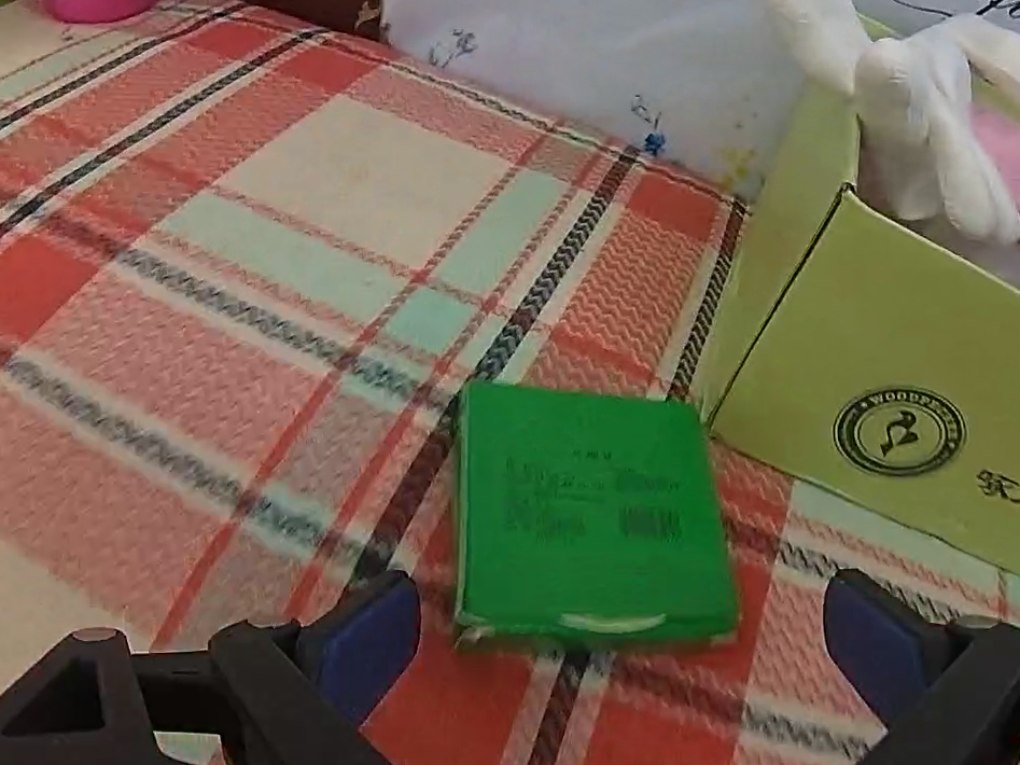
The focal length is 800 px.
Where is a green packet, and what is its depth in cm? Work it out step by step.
Pixel: (591, 534)
Edge pixels: (455, 513), (718, 515)
Span in pixels = √((718 − 455)² + (515 − 513)²) = 263 px
True span ≈ 6.1 cm
Depth = focal length × true span / span in pixels = 800 × 6.1 / 263 = 18.6 cm
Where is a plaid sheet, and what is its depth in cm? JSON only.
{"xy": [185, 282], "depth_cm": 20.3}
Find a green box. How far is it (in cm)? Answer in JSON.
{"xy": [867, 364], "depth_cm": 19.5}
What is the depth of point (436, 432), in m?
0.201
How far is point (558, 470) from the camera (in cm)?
18.2
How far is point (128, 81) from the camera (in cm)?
25.5
